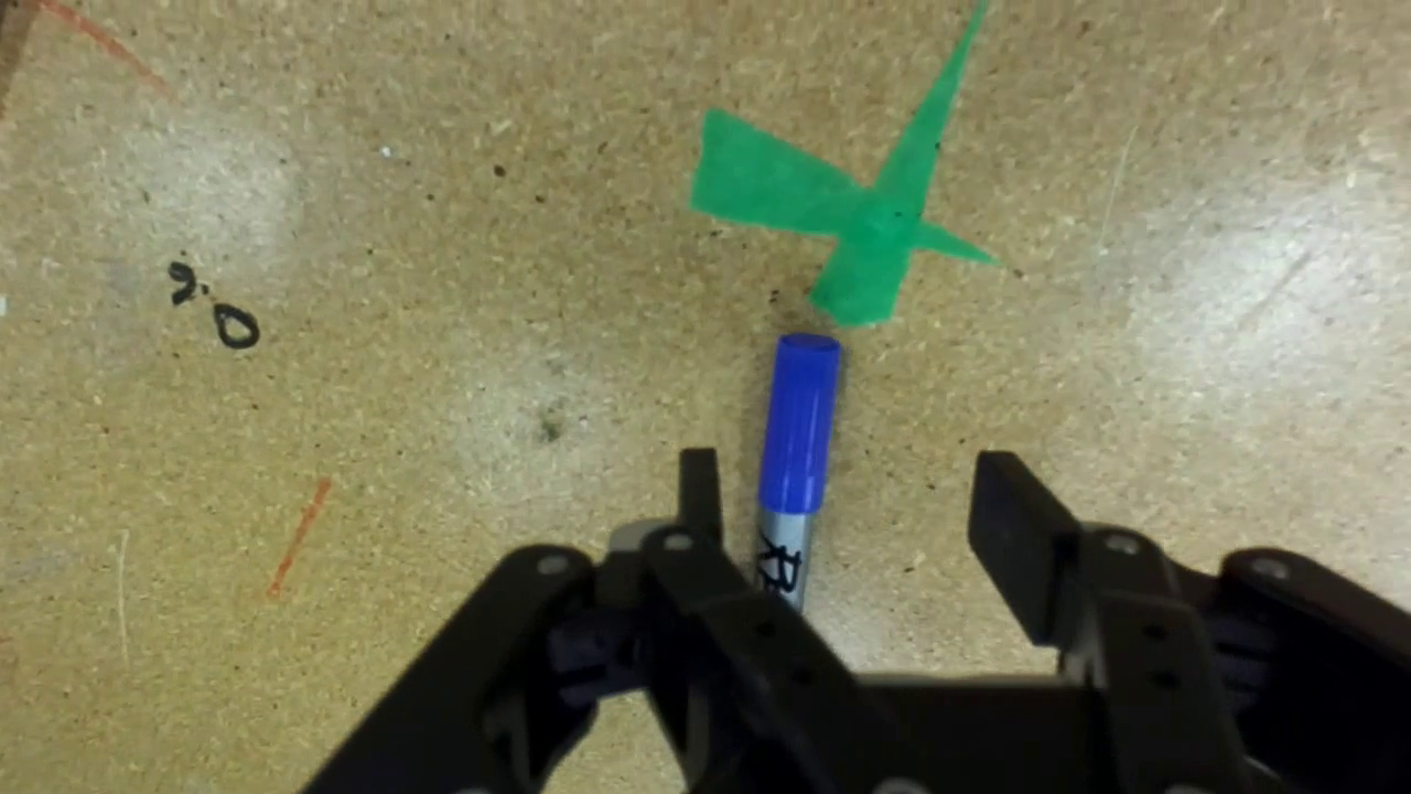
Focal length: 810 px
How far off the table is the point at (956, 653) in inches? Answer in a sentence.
Its height is 0.0 inches.

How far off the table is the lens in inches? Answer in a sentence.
It's 8.2 inches up.

